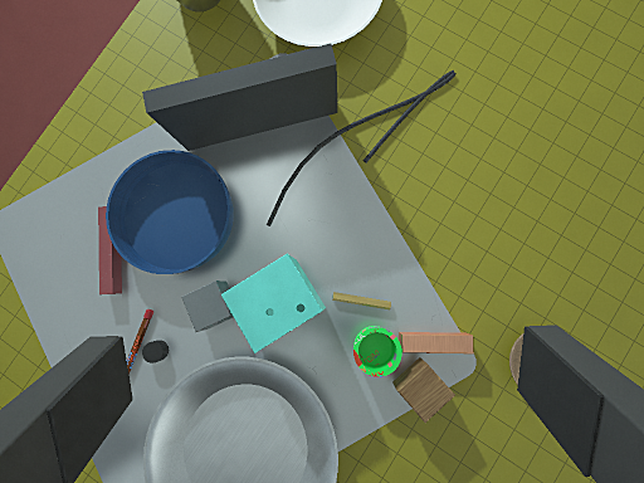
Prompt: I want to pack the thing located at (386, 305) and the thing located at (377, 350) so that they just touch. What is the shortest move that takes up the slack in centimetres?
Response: About 1.9 cm

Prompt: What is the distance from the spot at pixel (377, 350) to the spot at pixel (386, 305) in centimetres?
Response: About 5.0 cm

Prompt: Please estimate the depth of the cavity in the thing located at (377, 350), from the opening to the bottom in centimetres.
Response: About 3.1 cm

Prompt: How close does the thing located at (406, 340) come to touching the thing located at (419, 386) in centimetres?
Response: About 0.8 cm

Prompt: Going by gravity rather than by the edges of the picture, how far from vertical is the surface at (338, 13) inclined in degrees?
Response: About 90°

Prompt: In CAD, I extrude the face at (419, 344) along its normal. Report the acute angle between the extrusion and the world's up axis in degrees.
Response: About 0°

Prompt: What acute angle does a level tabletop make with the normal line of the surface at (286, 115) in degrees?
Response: About 0°

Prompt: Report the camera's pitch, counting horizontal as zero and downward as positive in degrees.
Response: About 82°

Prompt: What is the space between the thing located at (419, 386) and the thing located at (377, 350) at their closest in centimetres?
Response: About 1.5 cm

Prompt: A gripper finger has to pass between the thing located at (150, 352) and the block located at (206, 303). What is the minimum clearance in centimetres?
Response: About 4.9 cm

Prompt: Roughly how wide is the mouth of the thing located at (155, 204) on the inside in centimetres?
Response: About 13.2 cm

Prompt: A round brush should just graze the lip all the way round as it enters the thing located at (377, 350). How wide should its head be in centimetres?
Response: About 3.9 cm

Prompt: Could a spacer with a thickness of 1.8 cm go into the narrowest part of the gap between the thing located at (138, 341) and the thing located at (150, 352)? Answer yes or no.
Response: No

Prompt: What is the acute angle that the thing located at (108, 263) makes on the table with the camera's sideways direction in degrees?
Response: About 85°

